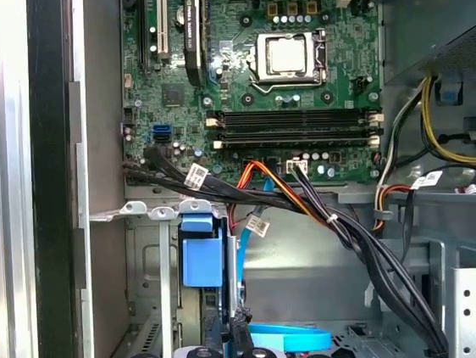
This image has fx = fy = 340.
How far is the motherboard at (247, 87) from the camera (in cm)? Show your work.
Actual span ≈ 24.4 cm
Edges: (124, 87), (379, 87)
Span in the image = 379 − 124 = 255 px
Distance from the camera = focal length × actual span ÷ span in the image = 340 × 24.4 ÷ 255 = 32.5 cm
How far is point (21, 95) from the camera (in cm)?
34.6
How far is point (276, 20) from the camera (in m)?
0.314
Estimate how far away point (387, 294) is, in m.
0.217
